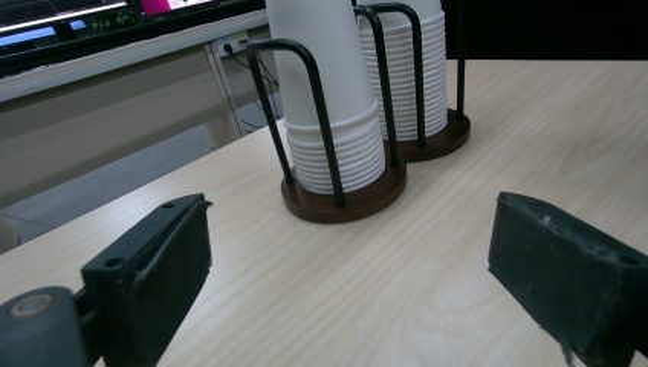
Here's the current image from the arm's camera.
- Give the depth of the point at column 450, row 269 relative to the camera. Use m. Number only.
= 0.19
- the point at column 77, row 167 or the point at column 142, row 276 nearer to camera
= point at column 142, row 276
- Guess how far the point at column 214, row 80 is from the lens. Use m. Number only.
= 1.55
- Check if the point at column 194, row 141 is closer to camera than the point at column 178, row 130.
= no
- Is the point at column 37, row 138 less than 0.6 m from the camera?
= no
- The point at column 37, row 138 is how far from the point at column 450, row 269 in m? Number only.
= 1.57
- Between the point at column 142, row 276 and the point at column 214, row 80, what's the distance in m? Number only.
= 1.63
